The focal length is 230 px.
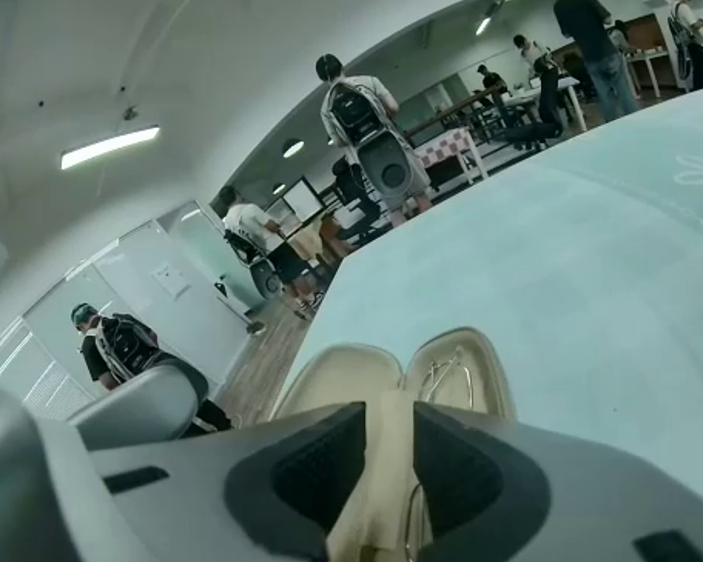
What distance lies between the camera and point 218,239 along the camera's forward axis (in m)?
3.842

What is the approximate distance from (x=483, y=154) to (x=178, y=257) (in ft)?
15.138

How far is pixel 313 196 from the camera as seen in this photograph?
2.472 metres

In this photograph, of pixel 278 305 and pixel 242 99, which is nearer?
pixel 242 99

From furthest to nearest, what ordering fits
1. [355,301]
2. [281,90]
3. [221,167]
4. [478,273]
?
[221,167], [281,90], [355,301], [478,273]

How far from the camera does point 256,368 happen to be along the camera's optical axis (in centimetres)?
245.5

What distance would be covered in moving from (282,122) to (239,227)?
5.992 feet

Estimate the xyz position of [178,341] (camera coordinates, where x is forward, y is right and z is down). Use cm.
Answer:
(261.6, -221.2, 72.3)

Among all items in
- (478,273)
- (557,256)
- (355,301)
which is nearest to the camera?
(557,256)

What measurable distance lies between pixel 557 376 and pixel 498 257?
6.04 inches

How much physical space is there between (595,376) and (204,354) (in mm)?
3545

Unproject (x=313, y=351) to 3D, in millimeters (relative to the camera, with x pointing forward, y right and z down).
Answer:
(333, -57, 103)

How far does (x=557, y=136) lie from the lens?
1.499 metres

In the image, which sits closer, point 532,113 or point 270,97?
point 532,113

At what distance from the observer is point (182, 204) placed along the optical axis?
3.362 meters

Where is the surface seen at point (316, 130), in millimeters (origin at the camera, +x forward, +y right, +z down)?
(5187, -930, -3659)

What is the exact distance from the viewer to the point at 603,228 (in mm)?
146

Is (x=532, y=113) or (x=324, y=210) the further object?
(x=324, y=210)

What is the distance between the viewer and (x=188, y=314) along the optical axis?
9.423ft

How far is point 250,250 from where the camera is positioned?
2297 millimetres

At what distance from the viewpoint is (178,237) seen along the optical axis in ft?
10.575

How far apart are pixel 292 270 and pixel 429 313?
2362 millimetres

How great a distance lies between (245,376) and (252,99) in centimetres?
356.1
